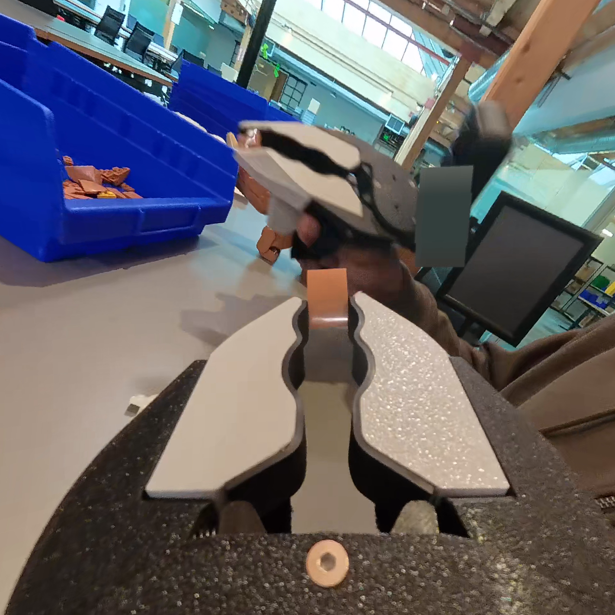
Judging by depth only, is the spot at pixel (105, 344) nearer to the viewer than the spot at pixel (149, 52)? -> Yes
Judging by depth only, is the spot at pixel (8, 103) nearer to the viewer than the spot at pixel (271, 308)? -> Yes
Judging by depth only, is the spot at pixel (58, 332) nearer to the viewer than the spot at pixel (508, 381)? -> Yes
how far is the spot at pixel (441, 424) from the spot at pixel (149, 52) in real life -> 6751 mm
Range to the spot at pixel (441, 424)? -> 72 mm
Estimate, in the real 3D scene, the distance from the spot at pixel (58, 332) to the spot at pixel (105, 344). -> 24 mm
